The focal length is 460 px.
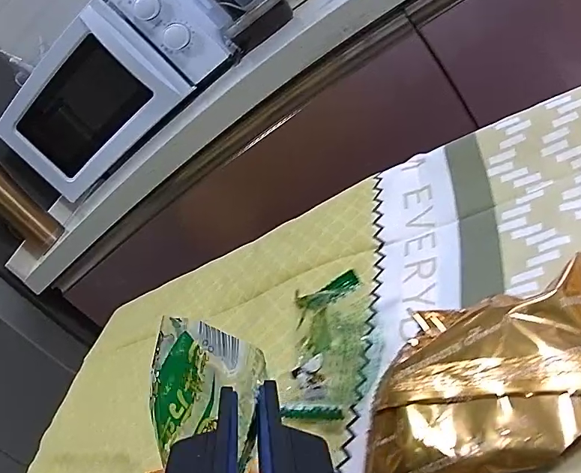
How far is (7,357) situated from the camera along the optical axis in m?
0.721

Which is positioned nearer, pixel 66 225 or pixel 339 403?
pixel 339 403

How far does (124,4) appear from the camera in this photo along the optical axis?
2.203 ft

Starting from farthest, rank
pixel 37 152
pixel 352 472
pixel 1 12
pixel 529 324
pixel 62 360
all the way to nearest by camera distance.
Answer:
pixel 1 12 > pixel 37 152 > pixel 62 360 > pixel 352 472 > pixel 529 324

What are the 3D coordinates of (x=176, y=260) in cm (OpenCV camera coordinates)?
(-17.8, 3.6, 70.7)

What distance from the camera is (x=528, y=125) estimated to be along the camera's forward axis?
0.749ft

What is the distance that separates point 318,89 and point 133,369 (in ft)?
1.298

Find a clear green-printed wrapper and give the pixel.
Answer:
(191, 384)

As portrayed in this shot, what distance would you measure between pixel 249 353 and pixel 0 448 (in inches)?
46.72

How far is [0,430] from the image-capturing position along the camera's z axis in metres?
0.878

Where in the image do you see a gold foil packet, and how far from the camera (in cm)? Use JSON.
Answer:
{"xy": [495, 391], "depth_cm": 13.3}

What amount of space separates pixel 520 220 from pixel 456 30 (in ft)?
1.302

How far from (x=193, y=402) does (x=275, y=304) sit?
0.530ft

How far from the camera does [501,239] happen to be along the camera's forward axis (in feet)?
0.682

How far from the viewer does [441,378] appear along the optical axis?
14.9 centimetres

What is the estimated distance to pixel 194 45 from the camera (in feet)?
2.374

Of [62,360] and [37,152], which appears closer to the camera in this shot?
[62,360]

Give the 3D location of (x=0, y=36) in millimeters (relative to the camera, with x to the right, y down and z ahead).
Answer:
(-768, -578, 994)

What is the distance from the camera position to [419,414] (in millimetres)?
149
